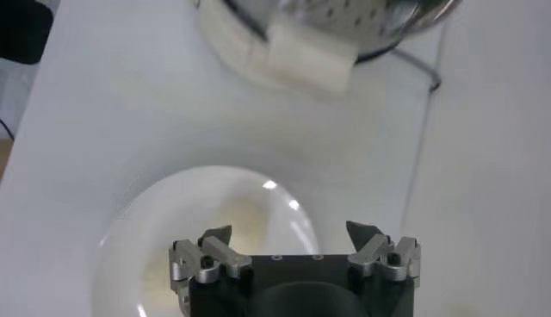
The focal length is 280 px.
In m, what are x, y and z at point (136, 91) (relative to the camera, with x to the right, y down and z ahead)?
(-0.196, -0.100, 0.391)

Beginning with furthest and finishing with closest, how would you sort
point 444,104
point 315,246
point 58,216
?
1. point 444,104
2. point 315,246
3. point 58,216

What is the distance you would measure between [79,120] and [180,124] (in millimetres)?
126

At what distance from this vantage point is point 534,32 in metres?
0.605

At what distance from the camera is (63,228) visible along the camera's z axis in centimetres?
36.3

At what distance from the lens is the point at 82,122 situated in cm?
37.1

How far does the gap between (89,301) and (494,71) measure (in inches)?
32.11

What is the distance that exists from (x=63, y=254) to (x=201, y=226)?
176 millimetres

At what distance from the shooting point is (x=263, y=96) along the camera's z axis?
0.449 meters

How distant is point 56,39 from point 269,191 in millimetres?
348

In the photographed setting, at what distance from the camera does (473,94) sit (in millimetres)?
571

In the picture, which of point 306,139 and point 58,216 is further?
point 306,139

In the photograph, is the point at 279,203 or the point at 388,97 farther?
the point at 388,97

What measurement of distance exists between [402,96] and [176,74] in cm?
40.2

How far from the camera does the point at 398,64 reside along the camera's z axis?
1.735ft

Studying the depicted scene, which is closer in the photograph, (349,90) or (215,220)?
(215,220)

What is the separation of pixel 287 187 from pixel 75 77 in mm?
334

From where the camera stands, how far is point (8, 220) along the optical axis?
0.345 m

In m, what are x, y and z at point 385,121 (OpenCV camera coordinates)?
(0.198, -0.077, 0.521)

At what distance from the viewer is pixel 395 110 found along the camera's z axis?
20.79 inches

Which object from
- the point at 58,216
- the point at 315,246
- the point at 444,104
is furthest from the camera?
the point at 444,104

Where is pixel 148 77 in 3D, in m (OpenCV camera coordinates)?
(-0.182, -0.122, 0.397)

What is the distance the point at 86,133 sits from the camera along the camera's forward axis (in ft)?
1.221
